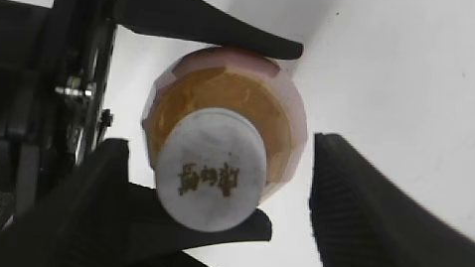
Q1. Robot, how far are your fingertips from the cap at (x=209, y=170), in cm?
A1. The fingertips are 0.7 centimetres from the cap at (x=209, y=170).

